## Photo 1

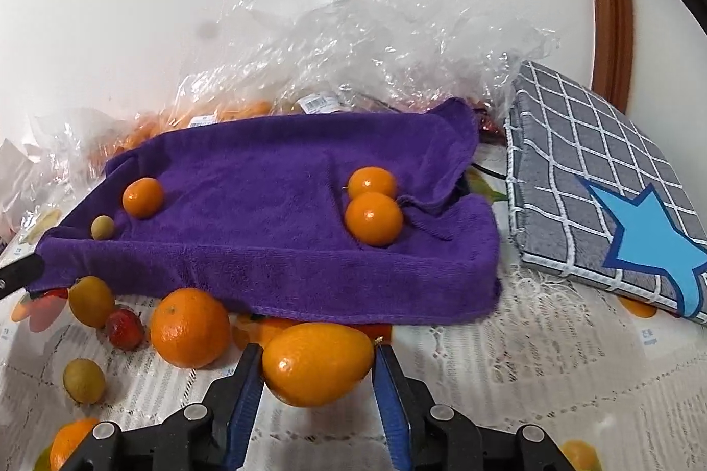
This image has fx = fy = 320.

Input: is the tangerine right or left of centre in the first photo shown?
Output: left
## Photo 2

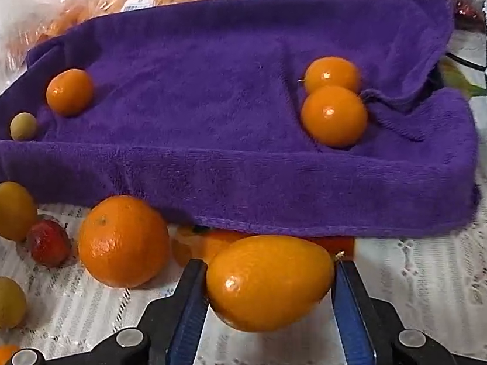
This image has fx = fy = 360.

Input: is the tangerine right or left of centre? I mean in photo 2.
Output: left
